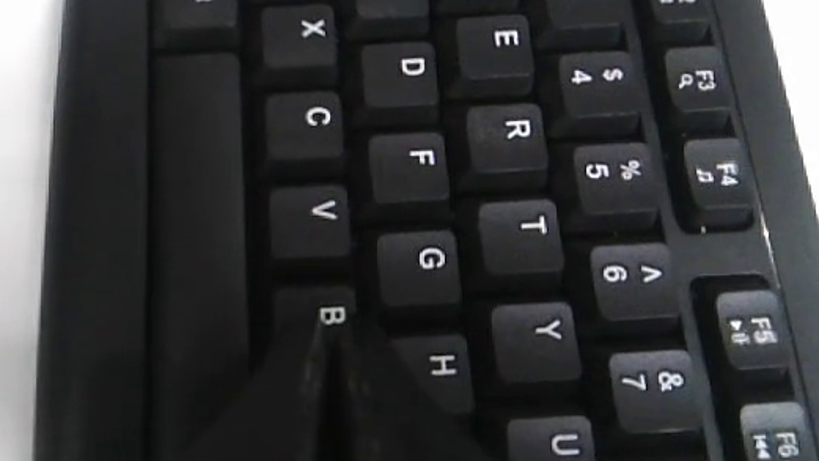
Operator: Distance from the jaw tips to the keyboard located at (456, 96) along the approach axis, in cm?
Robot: 4.7 cm
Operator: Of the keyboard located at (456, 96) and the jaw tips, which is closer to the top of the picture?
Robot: The keyboard located at (456, 96)
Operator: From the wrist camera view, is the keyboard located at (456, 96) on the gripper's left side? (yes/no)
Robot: No
